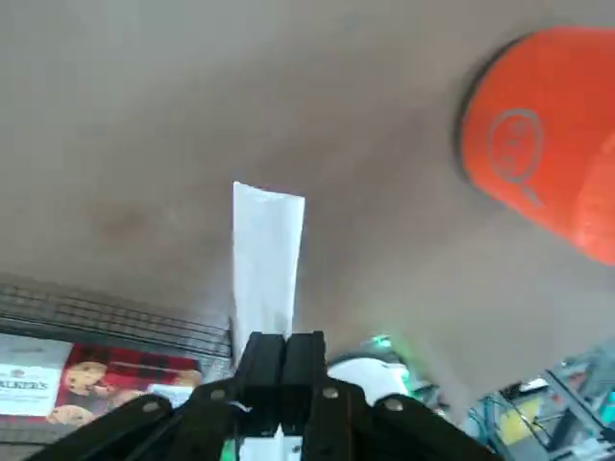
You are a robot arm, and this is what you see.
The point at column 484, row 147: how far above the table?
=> 50 mm.
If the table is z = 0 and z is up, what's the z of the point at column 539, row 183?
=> 124 mm.
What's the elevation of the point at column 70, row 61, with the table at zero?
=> 0 mm.
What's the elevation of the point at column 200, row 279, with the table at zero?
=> 0 mm.
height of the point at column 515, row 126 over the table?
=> 82 mm.
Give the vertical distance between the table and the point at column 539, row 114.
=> 100 mm.
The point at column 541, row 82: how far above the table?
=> 82 mm.
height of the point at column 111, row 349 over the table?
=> 25 mm.
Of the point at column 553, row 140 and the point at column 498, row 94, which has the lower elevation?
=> The point at column 498, row 94.
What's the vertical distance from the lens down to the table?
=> 360 mm.
